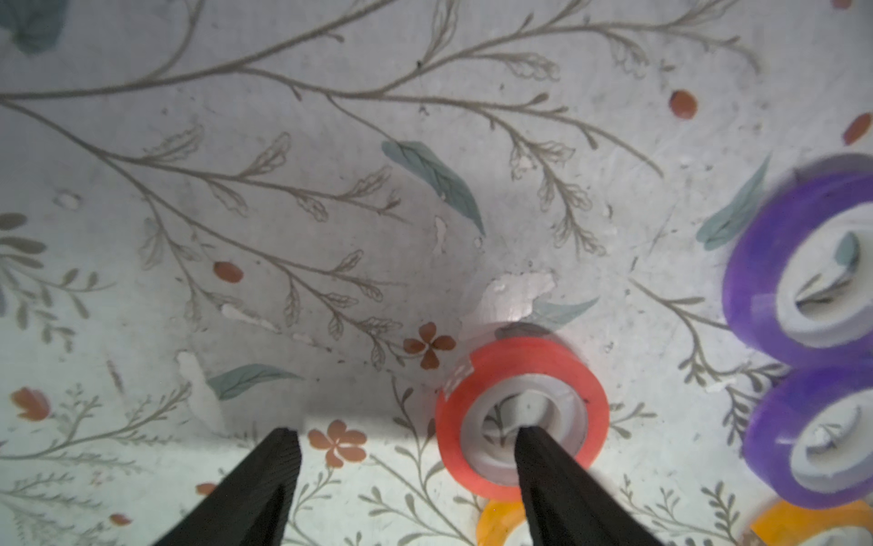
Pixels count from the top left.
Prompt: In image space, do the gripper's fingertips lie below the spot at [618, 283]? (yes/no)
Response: yes

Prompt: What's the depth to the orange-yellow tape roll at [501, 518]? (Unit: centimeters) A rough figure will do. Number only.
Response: 11

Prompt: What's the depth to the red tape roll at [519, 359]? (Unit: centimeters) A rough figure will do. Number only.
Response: 9

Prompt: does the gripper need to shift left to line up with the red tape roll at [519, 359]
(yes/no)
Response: no

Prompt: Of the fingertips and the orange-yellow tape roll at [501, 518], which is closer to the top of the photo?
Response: the fingertips

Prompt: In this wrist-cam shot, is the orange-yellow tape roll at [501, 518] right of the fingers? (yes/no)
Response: yes

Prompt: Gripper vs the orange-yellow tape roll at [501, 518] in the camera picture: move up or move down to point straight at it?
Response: down

